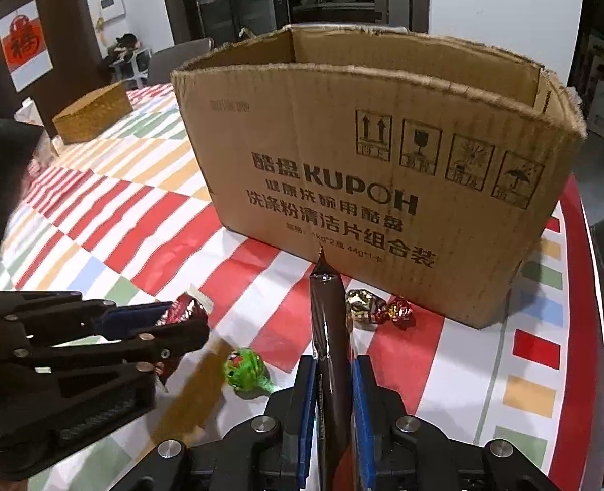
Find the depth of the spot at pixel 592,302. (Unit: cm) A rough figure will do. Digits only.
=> 17
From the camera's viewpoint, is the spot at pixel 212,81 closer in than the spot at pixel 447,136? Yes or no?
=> No.
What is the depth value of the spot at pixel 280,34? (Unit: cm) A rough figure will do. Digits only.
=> 24
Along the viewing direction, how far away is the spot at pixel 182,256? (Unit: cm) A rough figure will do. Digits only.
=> 27
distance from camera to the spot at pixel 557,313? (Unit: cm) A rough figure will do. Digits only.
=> 17
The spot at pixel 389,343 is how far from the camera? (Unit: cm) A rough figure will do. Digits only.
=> 19
